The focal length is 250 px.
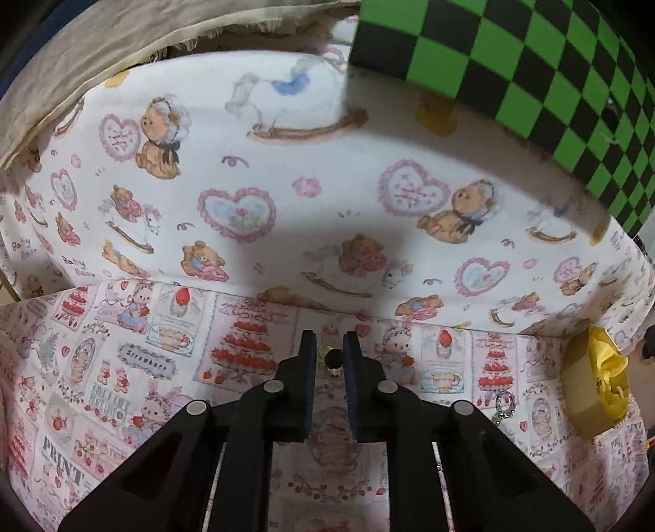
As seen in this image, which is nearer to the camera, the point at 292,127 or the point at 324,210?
the point at 292,127

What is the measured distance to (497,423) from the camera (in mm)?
123

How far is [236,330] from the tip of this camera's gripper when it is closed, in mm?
55

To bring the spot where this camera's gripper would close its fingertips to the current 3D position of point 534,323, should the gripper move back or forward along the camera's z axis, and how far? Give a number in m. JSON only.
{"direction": "forward", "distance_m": 0.028}

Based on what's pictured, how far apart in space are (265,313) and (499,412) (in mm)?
181

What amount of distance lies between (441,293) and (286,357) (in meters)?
0.098

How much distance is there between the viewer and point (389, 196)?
94 millimetres

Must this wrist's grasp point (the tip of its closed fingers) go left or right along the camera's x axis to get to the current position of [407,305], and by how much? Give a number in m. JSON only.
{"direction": "right", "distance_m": 0.050}

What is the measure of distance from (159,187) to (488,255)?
16.7 cm

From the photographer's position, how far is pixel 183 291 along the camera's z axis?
5.83 inches

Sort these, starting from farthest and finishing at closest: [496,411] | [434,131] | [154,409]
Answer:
[496,411]
[154,409]
[434,131]

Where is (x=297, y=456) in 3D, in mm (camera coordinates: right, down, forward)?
(-14, 91, 101)

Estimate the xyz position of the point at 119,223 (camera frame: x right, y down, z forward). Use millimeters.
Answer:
(-124, -30, 111)

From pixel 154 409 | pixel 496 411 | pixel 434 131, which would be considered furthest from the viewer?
pixel 496 411

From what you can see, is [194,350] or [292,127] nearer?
[292,127]

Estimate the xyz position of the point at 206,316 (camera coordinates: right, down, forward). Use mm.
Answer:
(-75, 27, 144)

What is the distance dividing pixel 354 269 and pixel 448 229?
51 mm

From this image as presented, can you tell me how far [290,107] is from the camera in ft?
0.229

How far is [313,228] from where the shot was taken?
10.9cm

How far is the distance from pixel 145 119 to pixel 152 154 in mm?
17

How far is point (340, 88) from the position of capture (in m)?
0.064

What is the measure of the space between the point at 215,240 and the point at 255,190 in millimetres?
39

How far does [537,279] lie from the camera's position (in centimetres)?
12.0

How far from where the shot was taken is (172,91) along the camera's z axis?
0.063 m

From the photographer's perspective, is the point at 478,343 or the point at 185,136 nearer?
the point at 185,136

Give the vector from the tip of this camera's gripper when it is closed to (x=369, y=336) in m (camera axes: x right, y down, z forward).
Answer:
(0.027, 0.004, 0.020)

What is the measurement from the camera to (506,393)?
0.138 m
